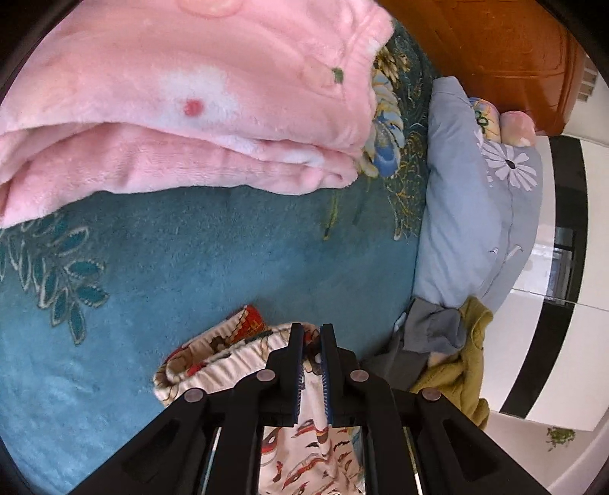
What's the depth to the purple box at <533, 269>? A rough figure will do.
Can't see any purple box
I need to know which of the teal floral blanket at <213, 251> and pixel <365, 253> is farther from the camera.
Pixel <365, 253>
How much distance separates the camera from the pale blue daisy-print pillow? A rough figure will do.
34cm
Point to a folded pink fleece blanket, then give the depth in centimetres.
<182, 106>, 6cm
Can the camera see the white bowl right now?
Nope
